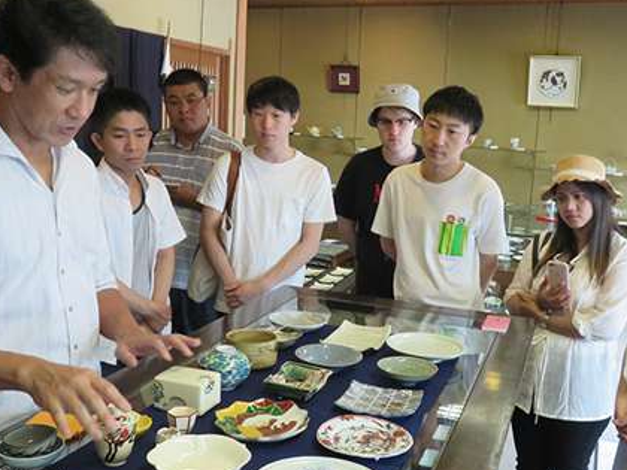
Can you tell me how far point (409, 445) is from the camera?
114cm

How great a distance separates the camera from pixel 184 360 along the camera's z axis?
1.48m

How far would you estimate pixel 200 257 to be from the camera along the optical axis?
8.50 feet

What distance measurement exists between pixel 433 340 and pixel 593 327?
61 centimetres

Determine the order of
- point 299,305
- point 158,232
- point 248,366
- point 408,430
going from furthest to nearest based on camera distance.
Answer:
point 158,232, point 299,305, point 248,366, point 408,430

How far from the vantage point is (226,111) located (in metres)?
4.30

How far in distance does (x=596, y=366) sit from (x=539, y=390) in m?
0.19

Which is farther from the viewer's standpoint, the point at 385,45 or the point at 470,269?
the point at 385,45

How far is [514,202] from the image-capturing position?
20.4 feet

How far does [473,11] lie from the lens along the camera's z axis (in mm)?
6224

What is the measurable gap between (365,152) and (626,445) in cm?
148

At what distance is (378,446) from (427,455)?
0.27 feet

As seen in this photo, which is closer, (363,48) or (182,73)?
(182,73)

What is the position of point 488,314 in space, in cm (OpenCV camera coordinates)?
(52, 23, 199)

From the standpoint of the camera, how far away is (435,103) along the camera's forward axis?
7.36 ft

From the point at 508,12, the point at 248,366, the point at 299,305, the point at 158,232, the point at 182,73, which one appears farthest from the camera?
the point at 508,12

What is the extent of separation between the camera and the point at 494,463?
111cm

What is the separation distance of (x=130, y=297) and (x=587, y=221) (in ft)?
4.58

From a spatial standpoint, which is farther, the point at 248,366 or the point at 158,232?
the point at 158,232

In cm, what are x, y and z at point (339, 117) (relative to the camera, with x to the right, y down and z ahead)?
(27, -121, 691)

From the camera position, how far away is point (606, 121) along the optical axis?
595 cm

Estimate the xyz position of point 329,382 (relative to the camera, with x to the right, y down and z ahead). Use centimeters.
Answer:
(3, 31, 143)

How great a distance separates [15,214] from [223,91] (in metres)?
3.08
